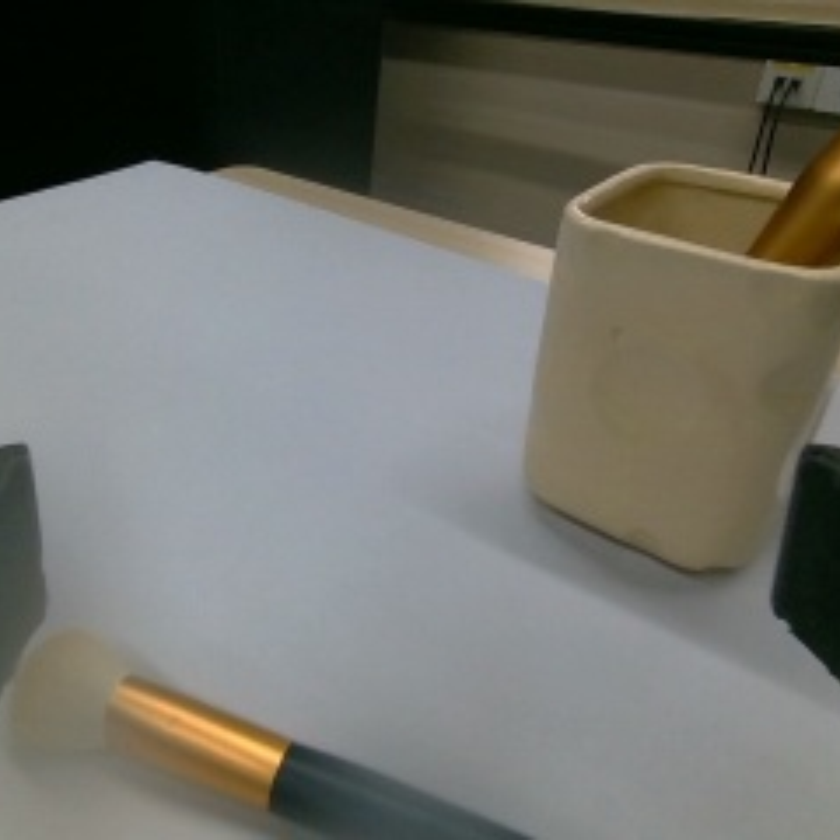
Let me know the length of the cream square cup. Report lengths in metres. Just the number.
0.127
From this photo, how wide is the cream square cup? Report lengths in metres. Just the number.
0.081
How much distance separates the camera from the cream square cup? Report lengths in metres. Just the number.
0.205
